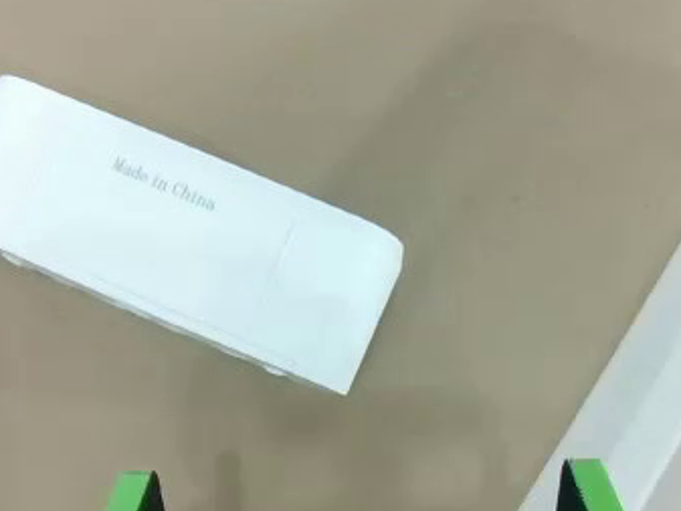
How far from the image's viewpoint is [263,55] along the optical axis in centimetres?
28.0

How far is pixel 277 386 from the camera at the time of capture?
260 millimetres

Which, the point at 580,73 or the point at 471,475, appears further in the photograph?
the point at 580,73

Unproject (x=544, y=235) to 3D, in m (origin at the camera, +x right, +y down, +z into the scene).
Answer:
(0.080, -0.008, 0.284)

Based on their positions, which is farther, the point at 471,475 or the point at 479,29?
the point at 479,29

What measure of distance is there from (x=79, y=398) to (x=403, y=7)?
0.199m

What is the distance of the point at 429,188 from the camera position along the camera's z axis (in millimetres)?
280

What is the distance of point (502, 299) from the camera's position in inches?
10.91

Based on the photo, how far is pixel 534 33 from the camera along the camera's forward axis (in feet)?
0.981

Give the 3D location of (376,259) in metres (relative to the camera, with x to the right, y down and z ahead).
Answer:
(0.010, 0.001, 0.203)

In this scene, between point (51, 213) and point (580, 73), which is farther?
point (580, 73)

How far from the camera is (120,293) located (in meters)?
0.188

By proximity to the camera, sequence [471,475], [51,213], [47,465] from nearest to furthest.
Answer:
[51,213]
[47,465]
[471,475]

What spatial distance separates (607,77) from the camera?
0.301m

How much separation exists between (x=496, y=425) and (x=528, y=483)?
27mm

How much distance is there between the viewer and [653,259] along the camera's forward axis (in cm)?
28.9

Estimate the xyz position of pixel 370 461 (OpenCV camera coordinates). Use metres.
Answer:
(0.011, 0.075, 0.260)

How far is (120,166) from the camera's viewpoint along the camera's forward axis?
0.193 m

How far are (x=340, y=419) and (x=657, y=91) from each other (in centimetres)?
19.8

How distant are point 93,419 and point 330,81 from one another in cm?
15.5

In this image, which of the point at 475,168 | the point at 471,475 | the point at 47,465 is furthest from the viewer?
the point at 475,168

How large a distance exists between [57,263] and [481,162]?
6.63 inches

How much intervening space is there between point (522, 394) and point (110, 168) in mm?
172
